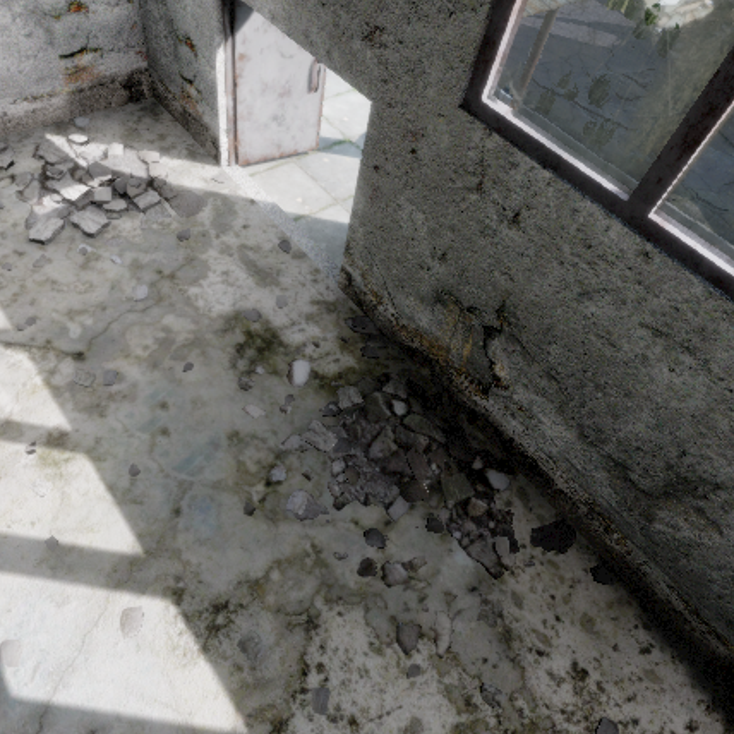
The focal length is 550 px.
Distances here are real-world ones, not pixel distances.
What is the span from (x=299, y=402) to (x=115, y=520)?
1.82m

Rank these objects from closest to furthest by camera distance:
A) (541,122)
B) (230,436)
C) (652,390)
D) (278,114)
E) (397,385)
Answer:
(652,390) → (230,436) → (397,385) → (278,114) → (541,122)

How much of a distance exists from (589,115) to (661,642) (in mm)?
8149

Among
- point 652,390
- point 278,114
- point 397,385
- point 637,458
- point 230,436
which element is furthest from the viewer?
point 278,114

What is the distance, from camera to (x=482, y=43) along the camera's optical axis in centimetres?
336

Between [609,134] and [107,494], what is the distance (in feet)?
28.5

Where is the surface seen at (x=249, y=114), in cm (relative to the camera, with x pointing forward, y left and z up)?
(643, 143, 307)

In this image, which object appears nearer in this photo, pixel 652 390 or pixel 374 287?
pixel 652 390

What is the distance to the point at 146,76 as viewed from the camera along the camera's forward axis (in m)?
7.18

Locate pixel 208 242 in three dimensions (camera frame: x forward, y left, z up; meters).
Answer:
(6.12, 1.81, 1.43)

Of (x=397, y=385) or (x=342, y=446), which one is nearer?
(x=342, y=446)

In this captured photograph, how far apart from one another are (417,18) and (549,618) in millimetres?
4555

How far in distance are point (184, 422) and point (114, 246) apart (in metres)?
2.36

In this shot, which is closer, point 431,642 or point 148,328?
point 431,642

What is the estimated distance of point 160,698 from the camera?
377cm

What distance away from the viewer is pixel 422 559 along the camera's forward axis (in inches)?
180

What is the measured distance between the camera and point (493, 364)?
472 centimetres

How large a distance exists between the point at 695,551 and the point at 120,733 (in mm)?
4087

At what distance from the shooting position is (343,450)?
196 inches

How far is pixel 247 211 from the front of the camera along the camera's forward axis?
6499mm

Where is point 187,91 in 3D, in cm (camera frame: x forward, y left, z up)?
(659, 224, 344)

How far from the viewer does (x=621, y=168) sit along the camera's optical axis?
8.53 m

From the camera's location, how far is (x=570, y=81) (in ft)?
31.2
